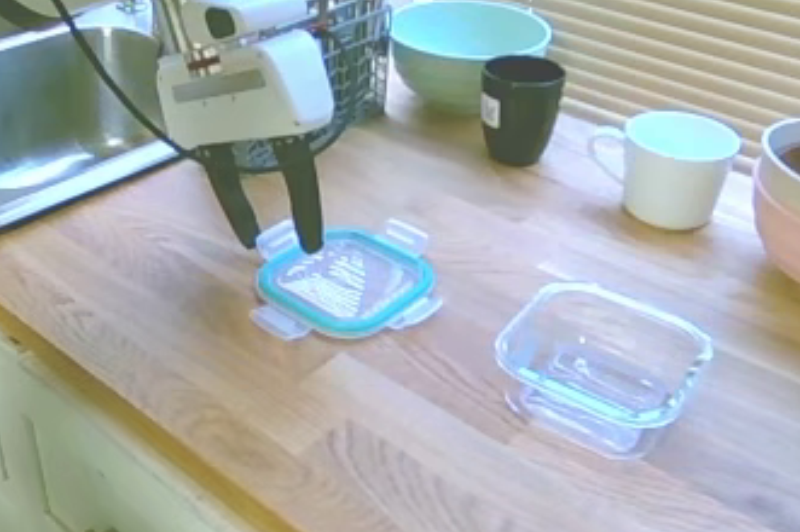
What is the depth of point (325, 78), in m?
0.701
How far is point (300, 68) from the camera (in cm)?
68.9
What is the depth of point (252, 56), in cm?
70.0
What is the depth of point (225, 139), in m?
0.810
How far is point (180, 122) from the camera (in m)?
0.822
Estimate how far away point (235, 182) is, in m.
0.816
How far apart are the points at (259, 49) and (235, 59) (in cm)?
4.0
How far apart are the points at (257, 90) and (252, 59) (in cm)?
2.5
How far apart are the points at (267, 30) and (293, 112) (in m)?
0.064
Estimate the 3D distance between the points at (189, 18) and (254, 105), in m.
0.082
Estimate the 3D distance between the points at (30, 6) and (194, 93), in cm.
16.5
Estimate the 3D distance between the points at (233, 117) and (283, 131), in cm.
5.5
